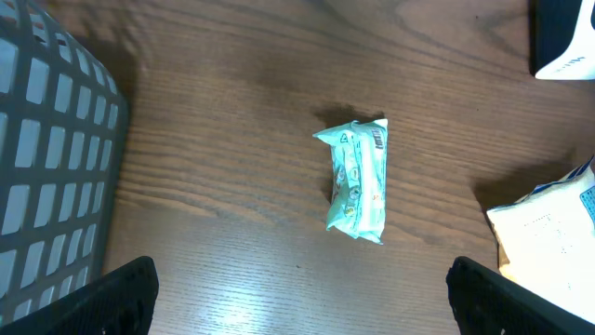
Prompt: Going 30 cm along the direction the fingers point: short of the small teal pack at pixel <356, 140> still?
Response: no

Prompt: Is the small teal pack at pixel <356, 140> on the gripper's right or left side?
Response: right

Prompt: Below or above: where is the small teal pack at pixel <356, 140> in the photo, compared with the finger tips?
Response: above

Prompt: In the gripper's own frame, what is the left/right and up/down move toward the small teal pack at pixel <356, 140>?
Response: 5.3 cm right; 2.8 cm down

